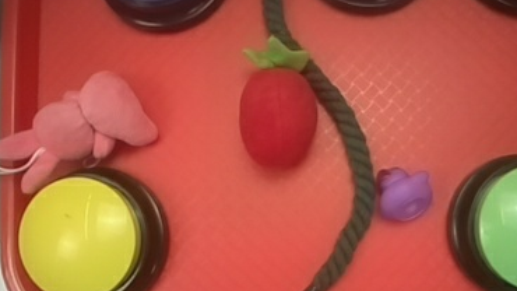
(1) will need to grip the red plush toy @ 278,107, how wide is it
[m]
Solution: around 0.043 meters
(2) How far is the red plush toy @ 278,107 from where the picture was taken in m?
Solution: around 0.255 meters
(3) What's the physical length of the red plush toy @ 278,107 in m?
Solution: around 0.072 meters
